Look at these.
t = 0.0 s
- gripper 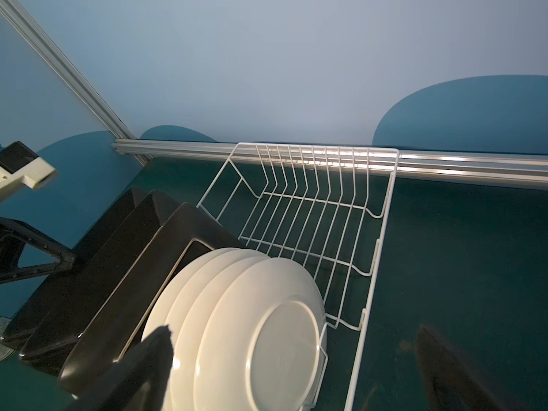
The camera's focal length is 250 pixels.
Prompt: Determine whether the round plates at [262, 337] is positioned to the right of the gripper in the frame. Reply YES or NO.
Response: NO.

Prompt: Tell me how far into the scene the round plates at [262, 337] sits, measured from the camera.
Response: 25.5 centimetres.

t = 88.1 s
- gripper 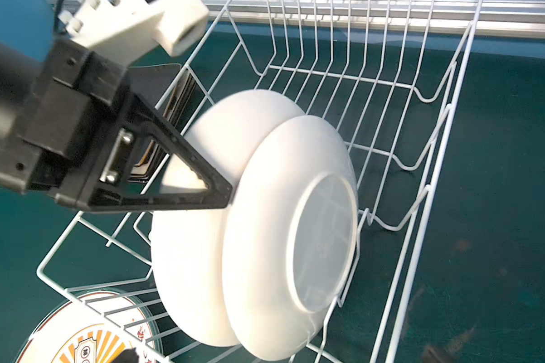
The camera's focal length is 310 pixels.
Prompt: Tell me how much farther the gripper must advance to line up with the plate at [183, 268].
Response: 9.5 centimetres.

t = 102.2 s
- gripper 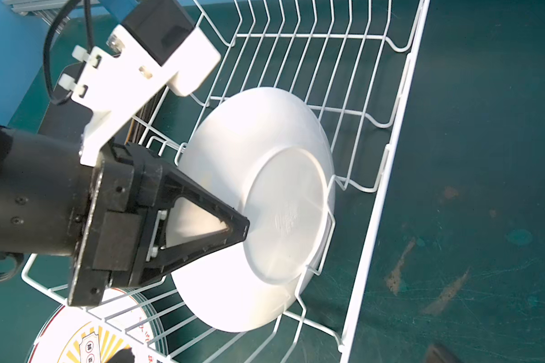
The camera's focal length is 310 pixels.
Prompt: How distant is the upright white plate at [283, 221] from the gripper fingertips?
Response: 15.9 centimetres.

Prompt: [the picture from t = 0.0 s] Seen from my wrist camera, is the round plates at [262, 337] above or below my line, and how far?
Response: 15.0 centimetres down.

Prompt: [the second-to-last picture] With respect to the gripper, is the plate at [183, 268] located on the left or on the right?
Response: Left.

